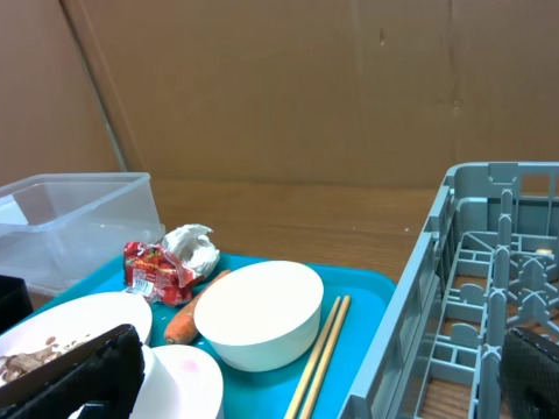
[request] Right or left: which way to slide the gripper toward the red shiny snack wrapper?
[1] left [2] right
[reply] 1
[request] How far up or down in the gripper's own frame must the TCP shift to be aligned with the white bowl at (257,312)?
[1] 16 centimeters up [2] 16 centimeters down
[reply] 2
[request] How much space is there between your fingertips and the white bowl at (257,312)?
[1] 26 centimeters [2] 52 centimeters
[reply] 1
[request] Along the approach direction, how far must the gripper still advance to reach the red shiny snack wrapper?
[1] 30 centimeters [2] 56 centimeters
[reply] 1
